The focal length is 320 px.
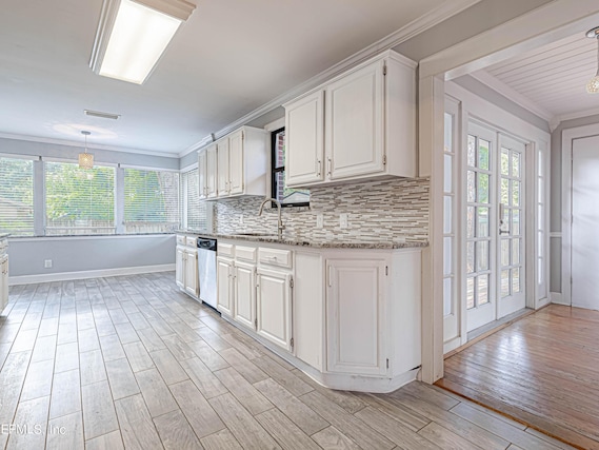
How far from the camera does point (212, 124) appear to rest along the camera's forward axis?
15.4 ft

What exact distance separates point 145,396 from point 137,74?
97.3 inches

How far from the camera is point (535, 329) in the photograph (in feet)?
10.6

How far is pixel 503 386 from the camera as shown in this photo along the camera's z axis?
2148 mm

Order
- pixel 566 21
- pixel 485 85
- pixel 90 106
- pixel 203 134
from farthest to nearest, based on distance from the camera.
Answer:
pixel 203 134
pixel 90 106
pixel 485 85
pixel 566 21

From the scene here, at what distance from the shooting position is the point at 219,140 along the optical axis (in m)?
4.25

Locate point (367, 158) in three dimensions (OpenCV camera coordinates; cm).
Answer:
(46, -45, 219)

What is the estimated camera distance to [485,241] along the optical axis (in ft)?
10.4

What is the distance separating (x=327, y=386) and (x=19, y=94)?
14.2 feet

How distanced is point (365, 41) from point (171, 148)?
16.0ft

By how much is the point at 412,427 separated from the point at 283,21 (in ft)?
8.57

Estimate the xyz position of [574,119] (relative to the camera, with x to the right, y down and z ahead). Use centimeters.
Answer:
(333, -128, 407)

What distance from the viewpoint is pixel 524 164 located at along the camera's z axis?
12.6 feet

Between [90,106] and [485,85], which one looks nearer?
[485,85]

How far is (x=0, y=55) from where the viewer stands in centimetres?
258

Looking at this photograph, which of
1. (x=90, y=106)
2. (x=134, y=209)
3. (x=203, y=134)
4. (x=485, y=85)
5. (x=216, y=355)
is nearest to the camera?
(x=216, y=355)

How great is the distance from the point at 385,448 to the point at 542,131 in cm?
418

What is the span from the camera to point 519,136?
3.61 m

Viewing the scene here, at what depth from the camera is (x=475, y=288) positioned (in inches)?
121

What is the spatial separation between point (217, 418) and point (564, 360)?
2.58 m

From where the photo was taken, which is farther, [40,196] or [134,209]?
[134,209]

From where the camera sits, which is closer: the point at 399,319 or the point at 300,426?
the point at 300,426

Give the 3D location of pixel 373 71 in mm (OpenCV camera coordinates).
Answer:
(481, -1013, 2148)
